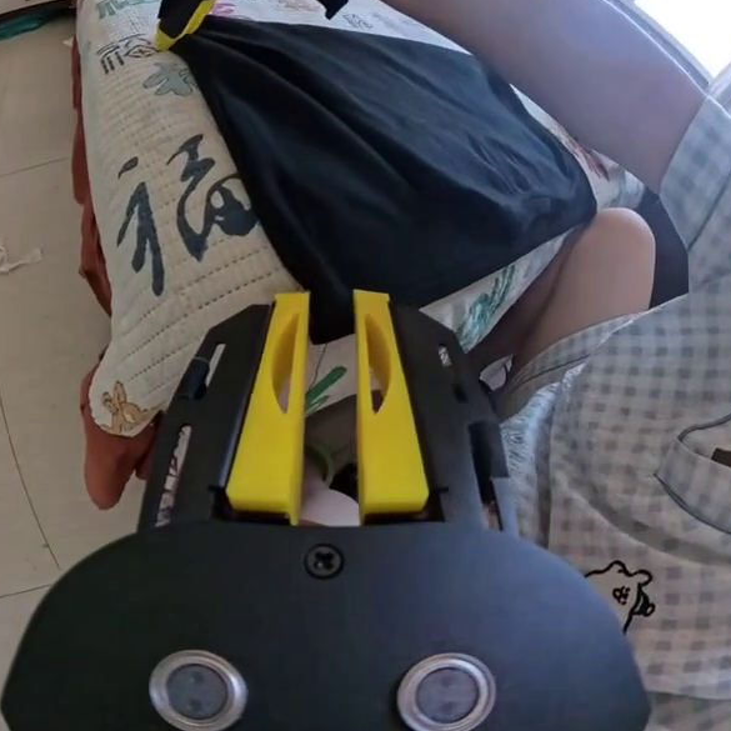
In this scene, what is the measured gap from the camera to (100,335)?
567mm

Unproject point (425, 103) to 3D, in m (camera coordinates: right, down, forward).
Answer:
(0.087, -0.332, 0.366)

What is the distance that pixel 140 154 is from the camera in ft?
0.602

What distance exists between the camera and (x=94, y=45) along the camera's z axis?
0.218 m

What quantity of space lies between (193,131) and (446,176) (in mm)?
220

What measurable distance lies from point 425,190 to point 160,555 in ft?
0.965

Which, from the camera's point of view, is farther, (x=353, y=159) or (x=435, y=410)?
(x=353, y=159)

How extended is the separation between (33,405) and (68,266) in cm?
31.1

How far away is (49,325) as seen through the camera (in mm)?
518

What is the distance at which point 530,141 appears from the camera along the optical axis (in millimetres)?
473

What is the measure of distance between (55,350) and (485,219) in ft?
2.473

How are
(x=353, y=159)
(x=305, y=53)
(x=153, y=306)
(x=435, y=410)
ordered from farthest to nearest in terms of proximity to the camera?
(x=305, y=53) > (x=353, y=159) > (x=153, y=306) > (x=435, y=410)

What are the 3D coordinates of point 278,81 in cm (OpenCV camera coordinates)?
(-6.9, -23.0, 21.8)

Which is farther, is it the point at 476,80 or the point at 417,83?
the point at 476,80

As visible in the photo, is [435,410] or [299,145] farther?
[299,145]

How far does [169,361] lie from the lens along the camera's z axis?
0.186m

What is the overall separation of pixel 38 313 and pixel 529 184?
0.901 metres

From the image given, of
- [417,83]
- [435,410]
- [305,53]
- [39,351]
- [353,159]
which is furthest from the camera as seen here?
[39,351]

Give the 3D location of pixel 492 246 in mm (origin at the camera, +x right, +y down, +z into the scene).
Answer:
(128, -112, 321)

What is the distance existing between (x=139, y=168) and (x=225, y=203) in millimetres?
82

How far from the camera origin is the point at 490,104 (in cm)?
47.3

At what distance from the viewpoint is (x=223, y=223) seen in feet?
0.587

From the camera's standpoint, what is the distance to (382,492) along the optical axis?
2.77 inches
